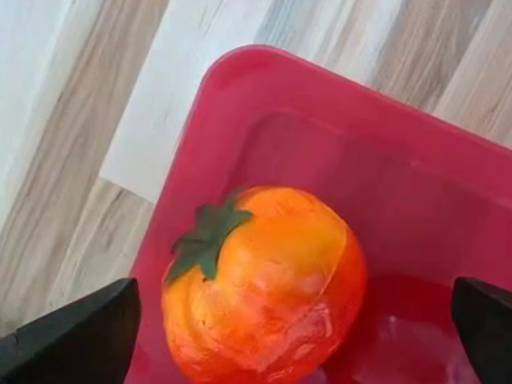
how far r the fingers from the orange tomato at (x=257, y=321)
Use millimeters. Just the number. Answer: 22
